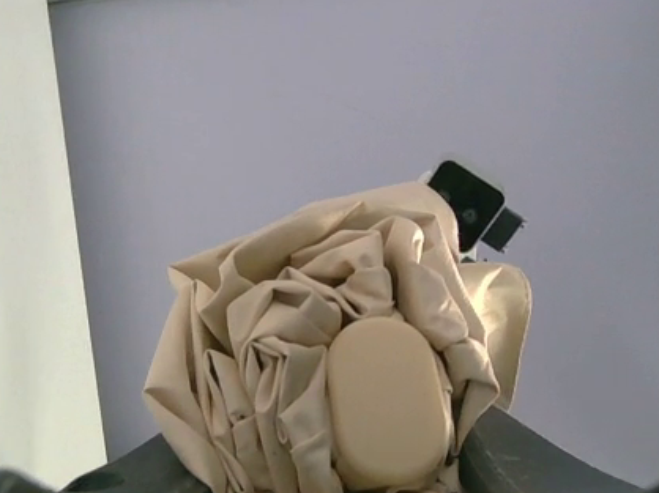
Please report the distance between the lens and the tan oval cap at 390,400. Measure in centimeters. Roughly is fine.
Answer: 9 centimeters
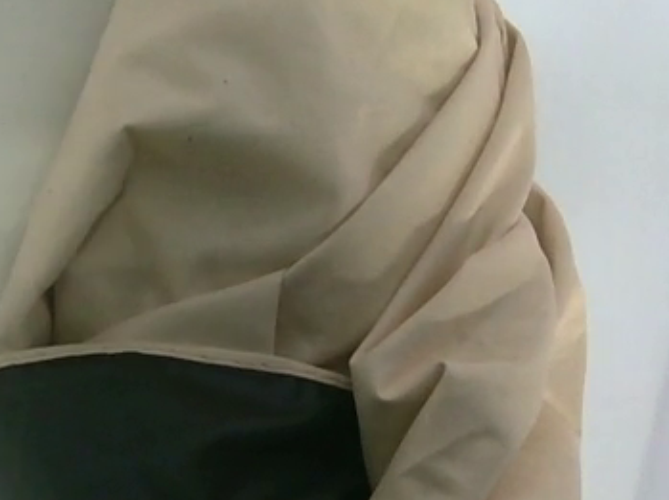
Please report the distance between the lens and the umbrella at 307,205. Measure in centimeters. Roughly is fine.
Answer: 11 centimeters
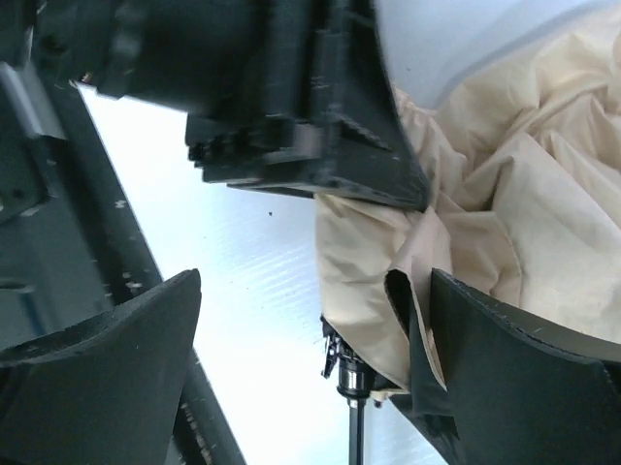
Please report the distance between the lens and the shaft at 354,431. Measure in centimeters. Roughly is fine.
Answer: 21 centimeters
